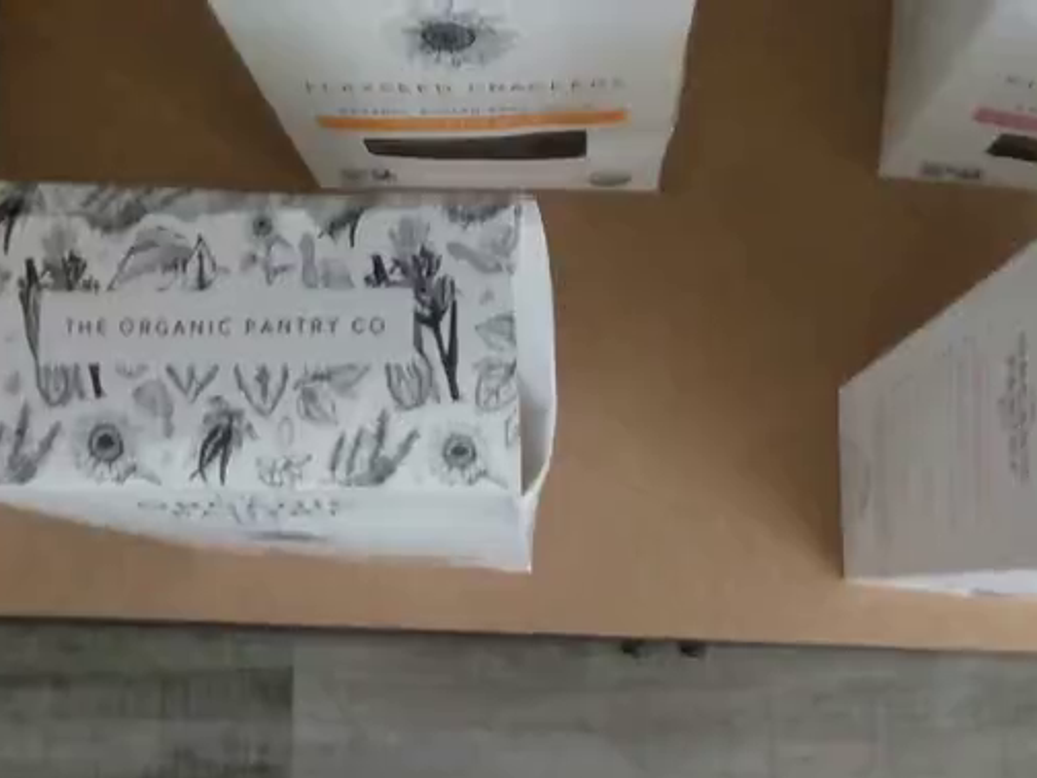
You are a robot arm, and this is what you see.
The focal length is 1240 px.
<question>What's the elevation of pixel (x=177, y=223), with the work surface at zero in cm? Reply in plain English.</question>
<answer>It's 18.9 centimetres up.</answer>
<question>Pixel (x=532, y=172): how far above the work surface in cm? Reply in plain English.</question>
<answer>Its height is 2.1 centimetres.</answer>
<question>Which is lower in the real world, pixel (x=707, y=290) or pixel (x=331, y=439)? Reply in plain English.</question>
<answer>It's pixel (x=707, y=290).</answer>
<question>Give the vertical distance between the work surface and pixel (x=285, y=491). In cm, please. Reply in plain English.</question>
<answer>It's 17.7 centimetres up.</answer>
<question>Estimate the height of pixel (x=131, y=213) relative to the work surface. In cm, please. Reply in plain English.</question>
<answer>It's 18.6 centimetres up.</answer>
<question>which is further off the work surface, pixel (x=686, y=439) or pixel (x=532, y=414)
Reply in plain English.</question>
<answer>Pixel (x=532, y=414) is higher.</answer>
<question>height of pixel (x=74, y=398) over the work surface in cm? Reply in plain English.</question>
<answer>Its height is 18.5 centimetres.</answer>
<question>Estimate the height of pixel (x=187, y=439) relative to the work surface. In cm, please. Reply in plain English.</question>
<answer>It's 18.5 centimetres up.</answer>
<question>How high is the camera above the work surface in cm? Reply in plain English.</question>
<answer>The camera is at 42.1 centimetres.</answer>
